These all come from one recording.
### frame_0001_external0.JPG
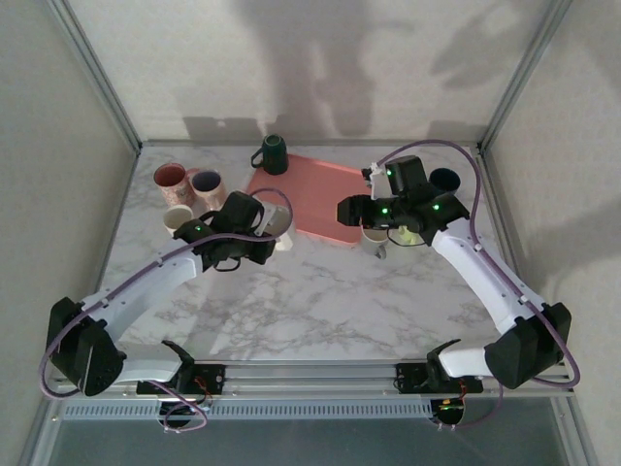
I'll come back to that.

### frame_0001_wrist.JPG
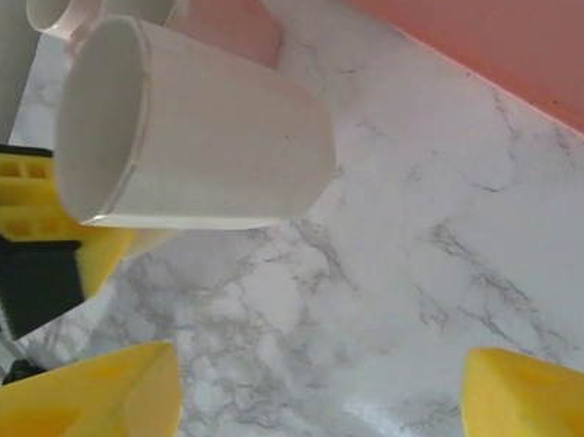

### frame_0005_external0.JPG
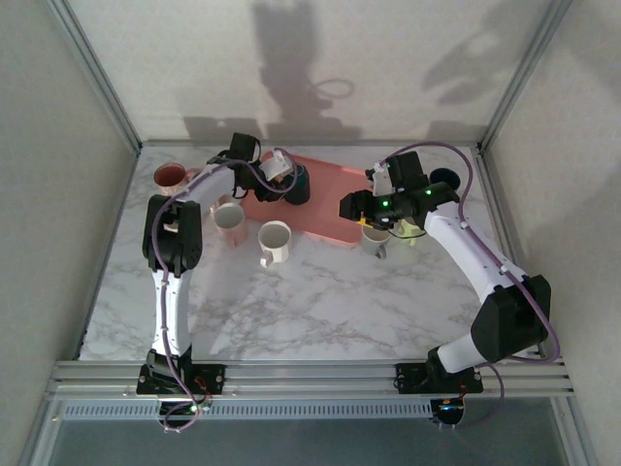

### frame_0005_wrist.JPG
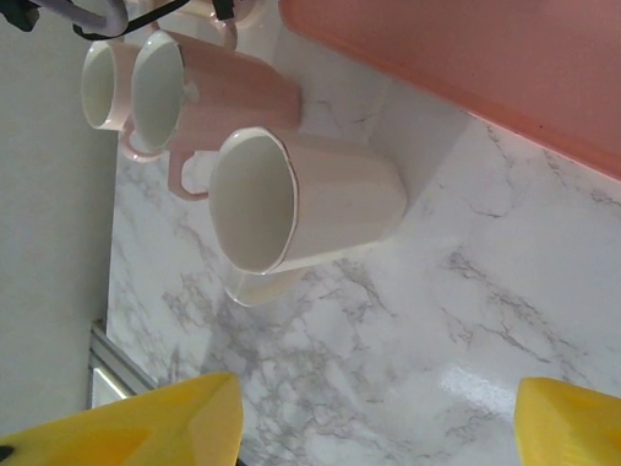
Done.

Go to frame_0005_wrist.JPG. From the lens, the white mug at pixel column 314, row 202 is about 26cm away.
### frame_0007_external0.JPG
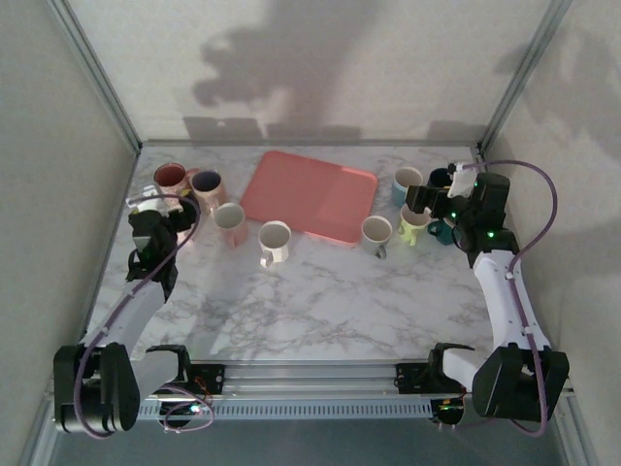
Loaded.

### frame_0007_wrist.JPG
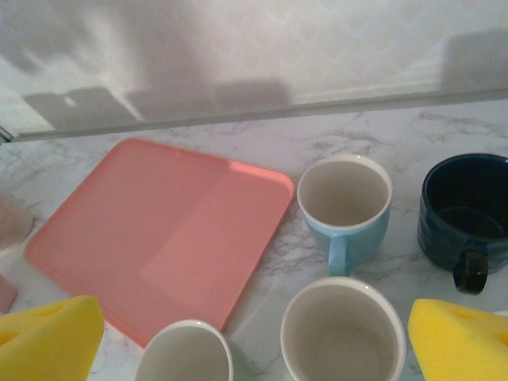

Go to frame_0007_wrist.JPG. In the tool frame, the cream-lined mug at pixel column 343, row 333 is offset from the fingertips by 8cm to the right, 17cm down and 14cm forward.
